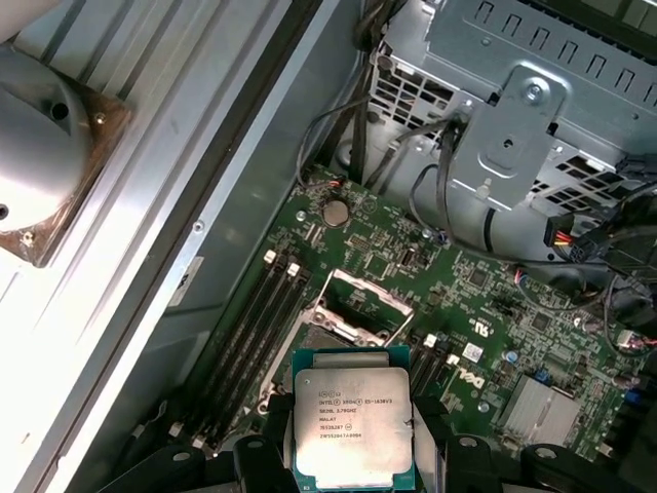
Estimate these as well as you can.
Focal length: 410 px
Point (128, 173) is how far from point (50, 88) (inches)? 3.5 inches
I'd like the distance from the camera to point (126, 305). Use inches. 6.8 inches
From where the camera stands, is point (151, 304) or point (128, 173) closer? point (151, 304)
point (315, 466) further from lens than point (651, 174) no
What's the range from the camera to point (224, 98) (inches)? 13.8 inches
Quick one: depth of point (50, 88) (inches)? 12.9 inches
